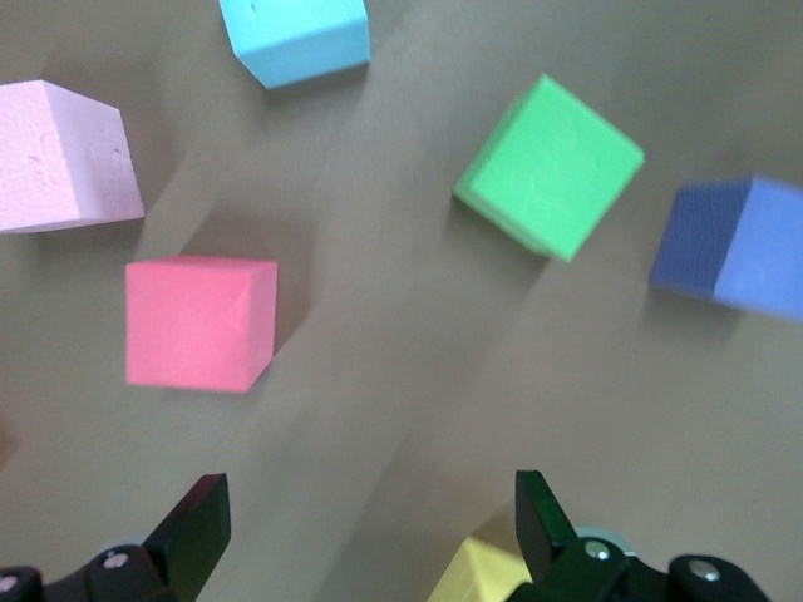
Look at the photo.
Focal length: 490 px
The purple block at (734, 245) on the left side of the tool?
no
Would you say the green cube at (551, 167) is less than 65 mm from the gripper's fingertips?
no
Tell me the along-axis distance from the gripper's tips to the purple block at (734, 245).
83 mm
